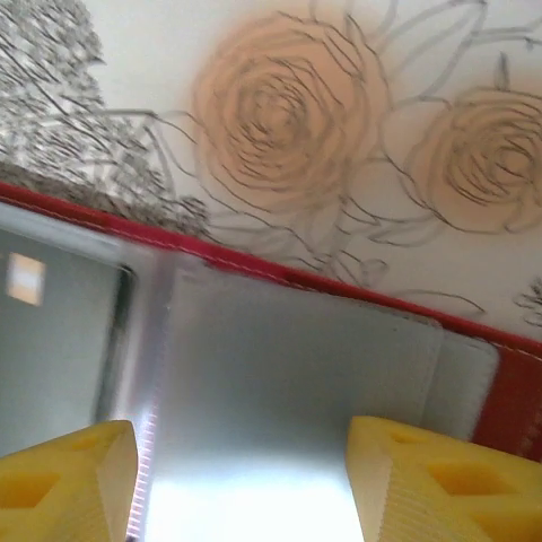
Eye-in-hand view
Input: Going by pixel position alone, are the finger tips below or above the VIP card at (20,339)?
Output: below
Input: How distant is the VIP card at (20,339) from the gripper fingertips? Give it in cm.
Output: approx. 6.1 cm
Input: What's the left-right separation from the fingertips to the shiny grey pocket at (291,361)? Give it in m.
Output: right: 0.010 m
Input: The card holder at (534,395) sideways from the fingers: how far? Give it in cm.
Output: right: 5.7 cm
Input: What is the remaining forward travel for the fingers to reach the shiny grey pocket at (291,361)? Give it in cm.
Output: approx. 0.7 cm
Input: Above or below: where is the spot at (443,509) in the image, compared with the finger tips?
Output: below
